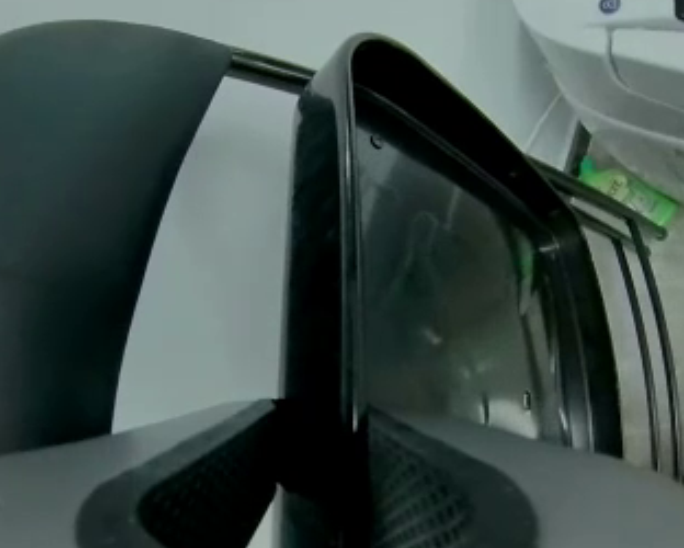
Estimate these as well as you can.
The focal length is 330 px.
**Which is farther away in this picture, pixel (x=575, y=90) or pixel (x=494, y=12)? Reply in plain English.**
Out of pixel (x=575, y=90) and pixel (x=494, y=12), the one further from the camera is pixel (x=494, y=12).

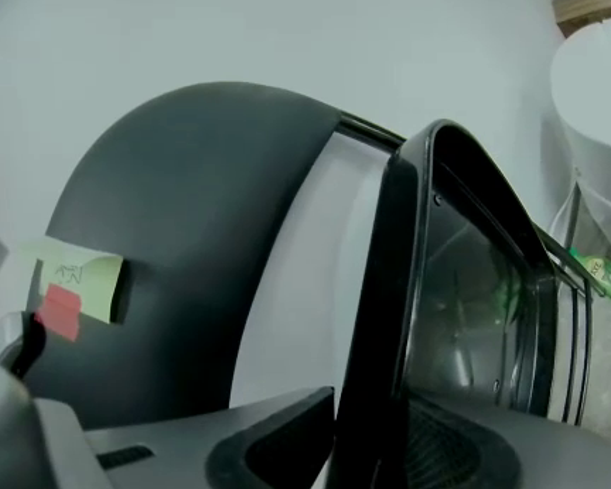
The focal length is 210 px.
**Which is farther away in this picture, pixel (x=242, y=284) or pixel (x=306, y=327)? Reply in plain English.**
Out of pixel (x=242, y=284) and pixel (x=306, y=327), the one further from the camera is pixel (x=306, y=327).

